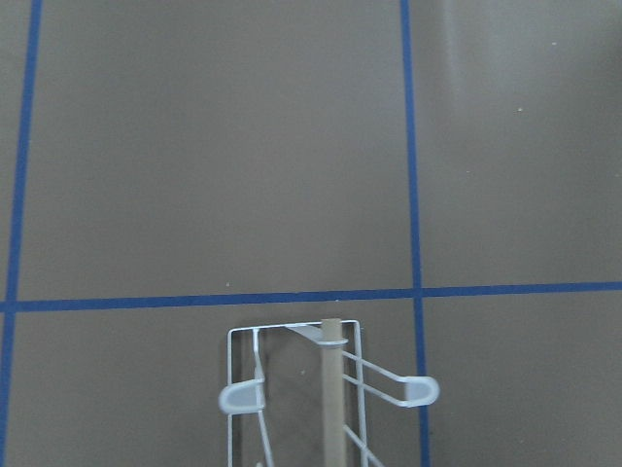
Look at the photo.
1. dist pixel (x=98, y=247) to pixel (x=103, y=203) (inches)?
1.7in
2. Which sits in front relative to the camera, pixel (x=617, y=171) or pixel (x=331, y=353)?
pixel (x=331, y=353)
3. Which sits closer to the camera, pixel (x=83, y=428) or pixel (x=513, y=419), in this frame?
pixel (x=83, y=428)
